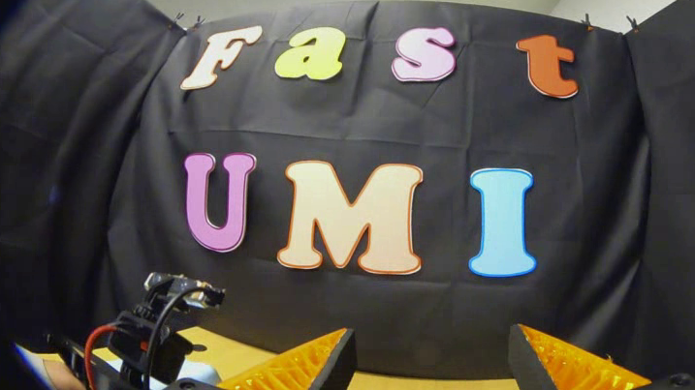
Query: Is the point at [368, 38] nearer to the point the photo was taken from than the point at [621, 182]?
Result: no
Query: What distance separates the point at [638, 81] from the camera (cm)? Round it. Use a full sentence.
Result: In this image, the depth of the point at [638, 81] is roughly 64 centimeters.
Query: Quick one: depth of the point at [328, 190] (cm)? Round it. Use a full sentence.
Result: From the lens, the point at [328, 190] is about 83 centimeters away.
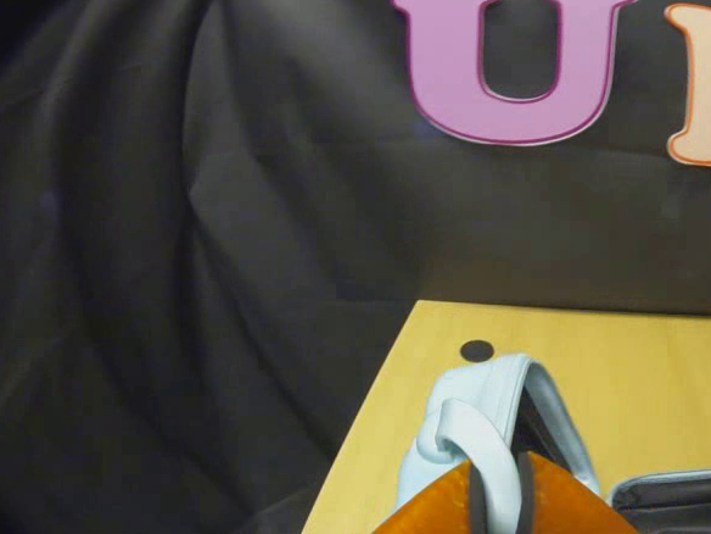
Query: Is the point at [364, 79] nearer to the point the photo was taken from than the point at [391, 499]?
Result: no
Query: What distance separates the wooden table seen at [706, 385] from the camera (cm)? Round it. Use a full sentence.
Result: In this image, the depth of the wooden table seen at [706, 385] is roughly 36 centimeters.
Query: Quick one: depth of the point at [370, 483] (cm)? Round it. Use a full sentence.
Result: From the lens, the point at [370, 483] is about 39 centimeters away.
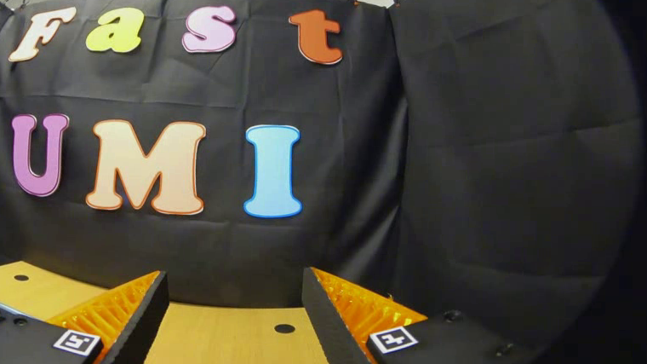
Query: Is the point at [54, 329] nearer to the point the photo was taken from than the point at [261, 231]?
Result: yes
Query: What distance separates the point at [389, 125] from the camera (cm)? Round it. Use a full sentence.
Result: In this image, the depth of the point at [389, 125] is roughly 99 centimeters.
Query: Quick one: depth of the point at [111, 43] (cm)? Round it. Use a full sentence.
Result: From the lens, the point at [111, 43] is about 64 centimeters away.
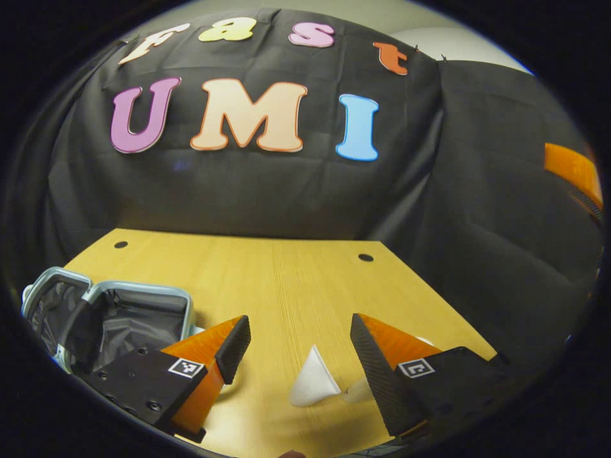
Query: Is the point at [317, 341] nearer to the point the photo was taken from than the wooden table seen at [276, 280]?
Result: yes
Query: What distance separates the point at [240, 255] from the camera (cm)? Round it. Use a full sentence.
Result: In this image, the depth of the point at [240, 255] is roughly 56 centimeters.
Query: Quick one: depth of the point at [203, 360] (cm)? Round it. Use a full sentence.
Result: From the lens, the point at [203, 360] is about 7 centimeters away.
